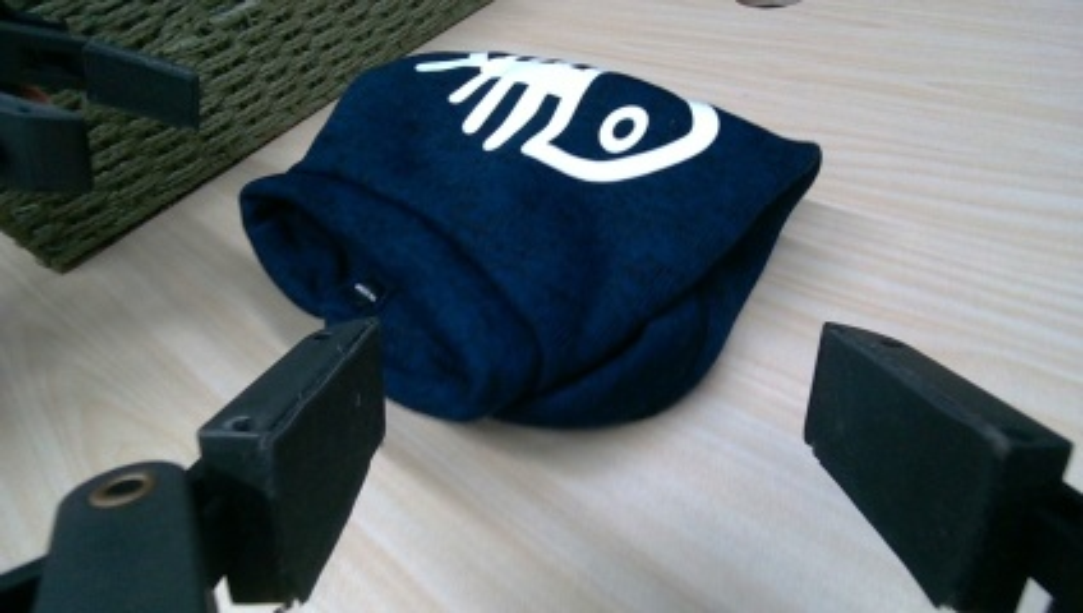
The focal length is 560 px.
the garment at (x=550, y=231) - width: 19.5 cm
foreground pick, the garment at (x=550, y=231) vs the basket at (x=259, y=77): The garment
